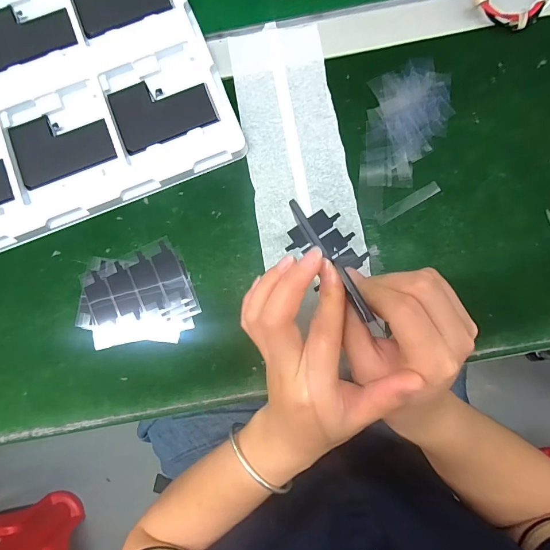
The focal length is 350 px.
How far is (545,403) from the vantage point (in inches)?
39.09

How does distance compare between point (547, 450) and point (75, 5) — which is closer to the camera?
point (75, 5)

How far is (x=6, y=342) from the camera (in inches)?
11.50

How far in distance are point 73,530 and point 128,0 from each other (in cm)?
115.8

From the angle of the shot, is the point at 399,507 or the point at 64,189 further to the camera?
the point at 64,189

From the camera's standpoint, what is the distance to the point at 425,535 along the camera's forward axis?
247 mm

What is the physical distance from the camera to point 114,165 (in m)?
0.31

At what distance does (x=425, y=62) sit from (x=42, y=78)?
0.36m

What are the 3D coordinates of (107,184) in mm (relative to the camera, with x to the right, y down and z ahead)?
(-154, -83, 307)

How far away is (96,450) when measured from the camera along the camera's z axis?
3.227ft

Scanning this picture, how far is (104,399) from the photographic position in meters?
0.29

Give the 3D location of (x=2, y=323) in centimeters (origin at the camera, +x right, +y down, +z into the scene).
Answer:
(-24.7, 4.4, 29.6)

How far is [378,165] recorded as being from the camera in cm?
32.4

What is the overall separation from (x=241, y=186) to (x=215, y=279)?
0.295ft

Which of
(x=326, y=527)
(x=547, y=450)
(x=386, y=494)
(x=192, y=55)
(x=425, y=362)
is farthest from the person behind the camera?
(x=547, y=450)

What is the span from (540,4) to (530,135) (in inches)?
5.06

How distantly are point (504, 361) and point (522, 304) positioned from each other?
2.794 feet

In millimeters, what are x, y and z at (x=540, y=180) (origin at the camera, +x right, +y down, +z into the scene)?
(231, -83, 319)

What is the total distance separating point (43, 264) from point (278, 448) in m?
0.26

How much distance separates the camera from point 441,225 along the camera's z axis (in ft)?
1.04

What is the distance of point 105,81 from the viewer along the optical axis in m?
0.32

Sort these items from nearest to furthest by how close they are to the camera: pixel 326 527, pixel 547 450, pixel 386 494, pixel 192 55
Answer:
1. pixel 326 527
2. pixel 386 494
3. pixel 192 55
4. pixel 547 450

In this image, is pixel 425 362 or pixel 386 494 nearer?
pixel 425 362
